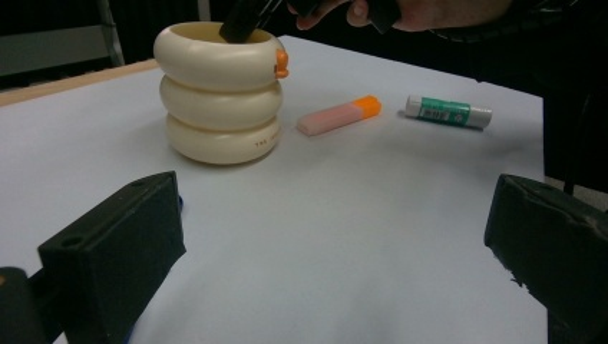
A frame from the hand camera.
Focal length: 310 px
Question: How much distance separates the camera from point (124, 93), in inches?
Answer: 14.8in

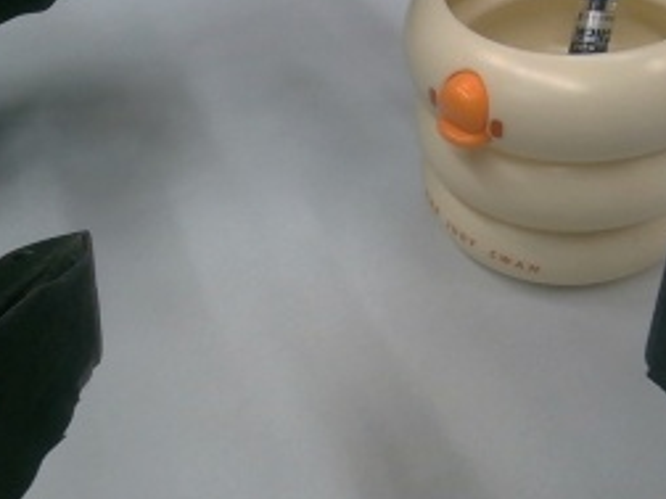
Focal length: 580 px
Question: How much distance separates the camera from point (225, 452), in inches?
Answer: 8.1in

